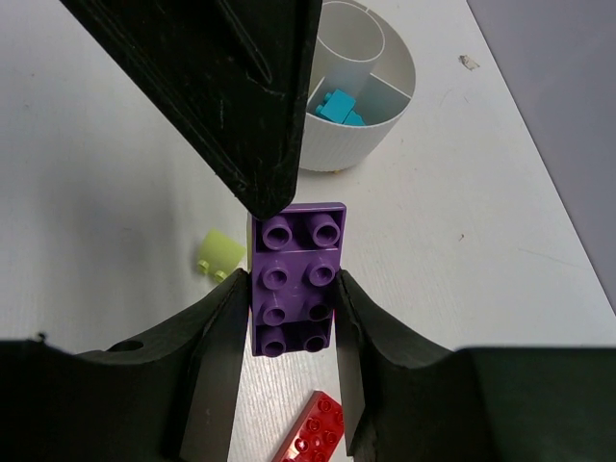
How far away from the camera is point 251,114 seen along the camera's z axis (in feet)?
0.307

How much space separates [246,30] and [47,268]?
28.2 centimetres

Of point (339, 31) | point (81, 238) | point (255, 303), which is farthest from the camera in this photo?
point (339, 31)

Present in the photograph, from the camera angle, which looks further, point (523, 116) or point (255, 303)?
point (523, 116)

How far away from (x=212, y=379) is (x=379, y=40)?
305mm

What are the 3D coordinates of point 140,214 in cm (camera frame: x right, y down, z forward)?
(-14.3, -1.9, 31.9)

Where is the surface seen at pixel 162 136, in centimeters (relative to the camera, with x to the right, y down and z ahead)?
(-13.6, -9.4, 35.0)

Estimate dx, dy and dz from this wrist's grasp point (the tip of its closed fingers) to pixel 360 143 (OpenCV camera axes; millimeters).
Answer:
(50, -95, 168)

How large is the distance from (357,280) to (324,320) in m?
0.211

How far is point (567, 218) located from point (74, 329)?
1.749ft

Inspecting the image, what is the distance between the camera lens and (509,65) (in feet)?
1.697

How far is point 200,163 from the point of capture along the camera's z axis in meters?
0.351

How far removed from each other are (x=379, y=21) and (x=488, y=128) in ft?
0.701

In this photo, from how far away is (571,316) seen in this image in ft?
1.339

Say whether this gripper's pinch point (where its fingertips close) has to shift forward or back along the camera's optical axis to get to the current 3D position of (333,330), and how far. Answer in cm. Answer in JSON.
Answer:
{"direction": "forward", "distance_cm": 17.5}

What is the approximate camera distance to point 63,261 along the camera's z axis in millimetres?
290

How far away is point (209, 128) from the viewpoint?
0.093m

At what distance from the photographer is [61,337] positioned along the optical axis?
272mm

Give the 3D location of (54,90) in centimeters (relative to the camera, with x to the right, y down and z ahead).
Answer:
(-22.9, -13.2, 33.6)

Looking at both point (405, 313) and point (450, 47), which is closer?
point (405, 313)

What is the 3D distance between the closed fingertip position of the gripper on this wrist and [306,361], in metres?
0.187

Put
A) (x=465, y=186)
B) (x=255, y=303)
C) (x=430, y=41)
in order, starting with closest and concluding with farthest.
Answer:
(x=255, y=303) → (x=465, y=186) → (x=430, y=41)

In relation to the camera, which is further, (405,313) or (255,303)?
(405,313)

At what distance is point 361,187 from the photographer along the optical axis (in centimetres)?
39.1

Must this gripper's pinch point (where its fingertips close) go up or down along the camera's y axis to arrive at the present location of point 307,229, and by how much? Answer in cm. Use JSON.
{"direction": "up", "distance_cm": 1.9}

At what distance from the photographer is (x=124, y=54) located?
0.251ft

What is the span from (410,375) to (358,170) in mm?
367
